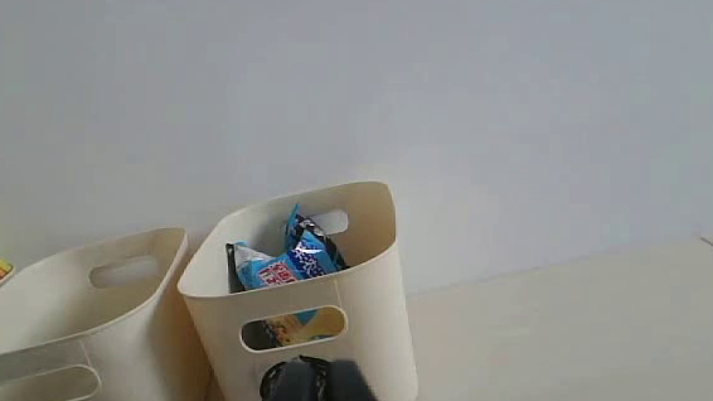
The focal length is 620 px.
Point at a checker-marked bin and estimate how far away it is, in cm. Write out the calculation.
Pixel: (365, 293)
Endpoints: (197, 325), (404, 297)
Span in the image = sqrt((404 - 197)^2 + (325 - 297)^2) = 209 px
True span ≈ 15.8 cm
Distance from the camera = focal length * true span / span in the image = 620 * 15.8 / 209 = 46.9 cm
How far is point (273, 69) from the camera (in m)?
0.608
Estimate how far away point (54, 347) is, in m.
0.441
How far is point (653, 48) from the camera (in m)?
0.595
